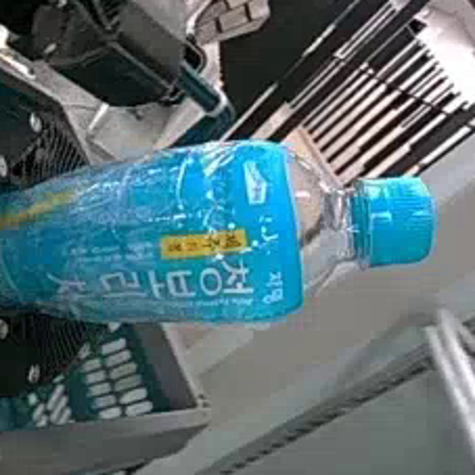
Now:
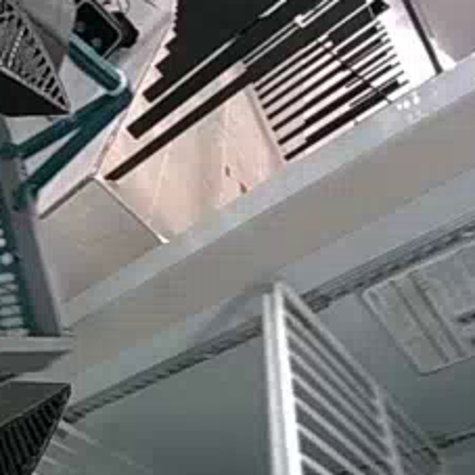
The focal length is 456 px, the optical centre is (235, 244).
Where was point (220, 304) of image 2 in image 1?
[362, 345]
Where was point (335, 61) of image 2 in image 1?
[381, 85]
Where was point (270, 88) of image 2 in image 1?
[319, 123]
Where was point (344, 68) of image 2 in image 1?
[391, 90]
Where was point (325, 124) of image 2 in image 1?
[380, 149]
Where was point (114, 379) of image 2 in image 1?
[236, 445]
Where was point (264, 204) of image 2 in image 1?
hidden
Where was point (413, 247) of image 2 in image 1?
out of view
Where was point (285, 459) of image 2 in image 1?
out of view
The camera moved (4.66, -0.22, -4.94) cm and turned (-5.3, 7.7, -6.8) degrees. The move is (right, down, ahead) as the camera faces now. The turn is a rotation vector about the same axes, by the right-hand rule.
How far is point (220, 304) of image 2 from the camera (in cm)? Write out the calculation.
Same point in image 1: (362, 345)
Lens distortion: small
With the camera's turn undone = (362, 345) rotated by (5.3, -7.7, 6.8) degrees = (287, 310)
Disparity in x = 287 − 220 = 67 px
Pixels from centre = 287 − 235 = 52 px
Depth = (focal length × move right − pixels from centre × move ahead) ÷ disparity = (456 × 4.66 − 52 × (-4.94)) ÷ 67 = (2124.96 − (-256.88)) ÷ 67 = 2381.84 ÷ 67 = 35.5 cm
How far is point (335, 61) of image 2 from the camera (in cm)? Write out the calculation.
Same point in image 1: (381, 85)
Lens distortion: small
With the camera's turn undone = (381, 85) rotated by (5.3, -7.7, 6.8) degrees = (340, 58)
Disparity in x = 340 − 335 = 5 px, too small to triangulate
Depth by eye ≈ 447.0 cm
